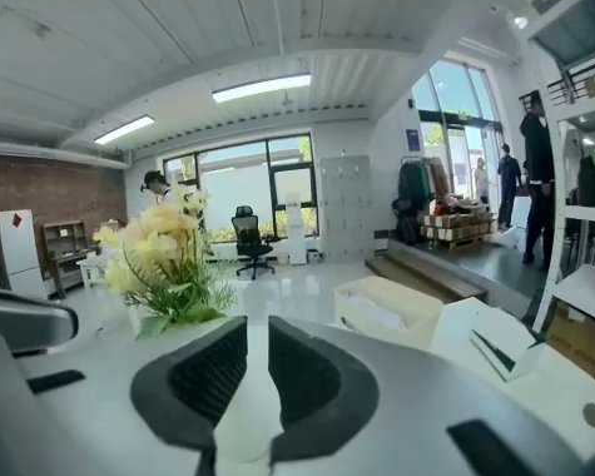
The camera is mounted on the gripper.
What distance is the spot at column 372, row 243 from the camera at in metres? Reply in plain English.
From the lens, the spot at column 372, row 243 is about 3.31 m away.
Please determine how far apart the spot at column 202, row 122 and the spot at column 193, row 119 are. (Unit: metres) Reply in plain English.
Between the spot at column 202, row 122 and the spot at column 193, row 119, the distance is 0.20 m.
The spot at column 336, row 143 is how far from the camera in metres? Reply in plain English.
Seen from the camera, the spot at column 336, row 143 lies at a depth of 3.47 m.
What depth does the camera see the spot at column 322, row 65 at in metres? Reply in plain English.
From where the picture was taken, the spot at column 322, row 65 is about 1.96 m away.
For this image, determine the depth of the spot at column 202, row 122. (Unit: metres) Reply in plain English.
The spot at column 202, row 122 has a depth from the camera of 2.88 m.
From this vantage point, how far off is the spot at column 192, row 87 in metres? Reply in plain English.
The spot at column 192, row 87 lies at roughly 1.83 m from the camera.
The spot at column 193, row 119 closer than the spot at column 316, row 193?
yes
